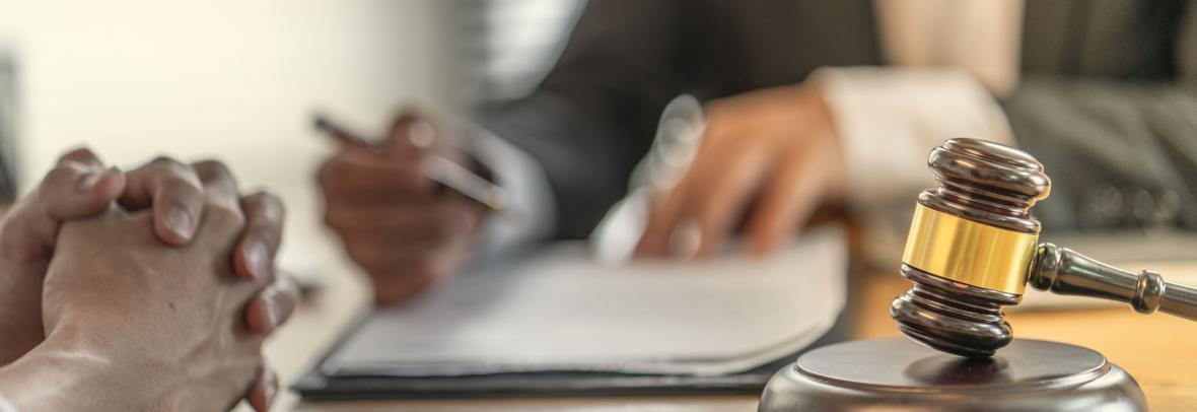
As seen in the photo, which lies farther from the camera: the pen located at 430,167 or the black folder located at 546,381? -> The pen
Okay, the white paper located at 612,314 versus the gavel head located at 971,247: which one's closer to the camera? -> The gavel head
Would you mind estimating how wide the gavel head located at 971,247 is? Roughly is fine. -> 4 cm
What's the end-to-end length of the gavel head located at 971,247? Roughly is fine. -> 8 cm
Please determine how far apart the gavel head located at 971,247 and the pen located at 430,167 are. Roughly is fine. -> 49 cm
